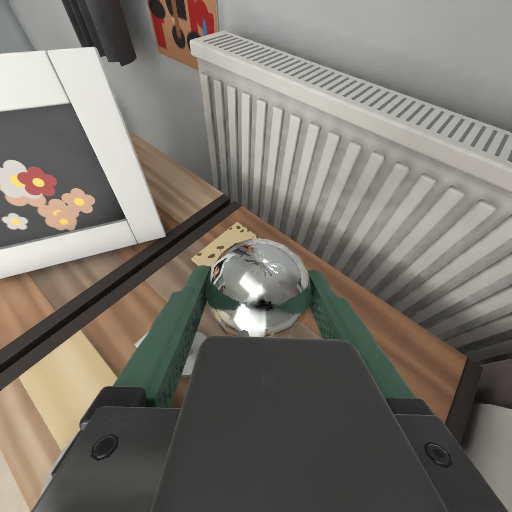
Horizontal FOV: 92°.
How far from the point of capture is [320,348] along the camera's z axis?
0.046 m

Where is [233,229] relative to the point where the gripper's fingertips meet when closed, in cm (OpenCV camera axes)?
(-3.8, -5.8, 22.4)

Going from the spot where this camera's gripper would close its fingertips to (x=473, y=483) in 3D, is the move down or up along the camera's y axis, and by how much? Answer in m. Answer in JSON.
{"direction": "down", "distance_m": 0.027}

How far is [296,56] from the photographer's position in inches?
15.10

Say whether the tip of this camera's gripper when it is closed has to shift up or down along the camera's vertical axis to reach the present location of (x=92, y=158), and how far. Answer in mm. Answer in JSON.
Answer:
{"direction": "up", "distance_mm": 132}

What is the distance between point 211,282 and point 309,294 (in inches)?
2.20

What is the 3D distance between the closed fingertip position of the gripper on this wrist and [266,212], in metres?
0.410

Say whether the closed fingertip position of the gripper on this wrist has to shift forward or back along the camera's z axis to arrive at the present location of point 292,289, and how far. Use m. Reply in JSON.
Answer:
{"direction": "back", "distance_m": 0.042}

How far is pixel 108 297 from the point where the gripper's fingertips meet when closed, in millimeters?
254

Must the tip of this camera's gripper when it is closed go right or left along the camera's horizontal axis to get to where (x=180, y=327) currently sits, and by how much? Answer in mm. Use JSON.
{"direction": "left", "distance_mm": 33}

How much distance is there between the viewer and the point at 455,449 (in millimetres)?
51

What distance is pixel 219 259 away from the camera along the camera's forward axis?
143 millimetres

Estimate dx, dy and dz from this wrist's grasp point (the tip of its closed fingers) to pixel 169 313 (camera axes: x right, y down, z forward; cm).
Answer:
(-4.0, 1.0, -5.9)

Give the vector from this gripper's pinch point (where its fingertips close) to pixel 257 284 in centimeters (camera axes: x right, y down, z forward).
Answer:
(-0.1, -0.2, -4.6)

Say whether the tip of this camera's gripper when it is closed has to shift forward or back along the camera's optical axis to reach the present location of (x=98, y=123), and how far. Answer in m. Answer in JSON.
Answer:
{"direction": "forward", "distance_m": 0.101}

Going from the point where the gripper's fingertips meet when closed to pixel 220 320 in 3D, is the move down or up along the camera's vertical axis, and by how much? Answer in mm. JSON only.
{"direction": "down", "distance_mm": 20}

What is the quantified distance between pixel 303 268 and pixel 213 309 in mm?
56

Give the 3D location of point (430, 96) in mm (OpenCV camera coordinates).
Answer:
(236, -216, 330)

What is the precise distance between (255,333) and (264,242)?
5.0 cm

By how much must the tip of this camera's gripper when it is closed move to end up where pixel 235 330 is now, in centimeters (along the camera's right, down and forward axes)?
(-1.3, 2.4, -3.7)
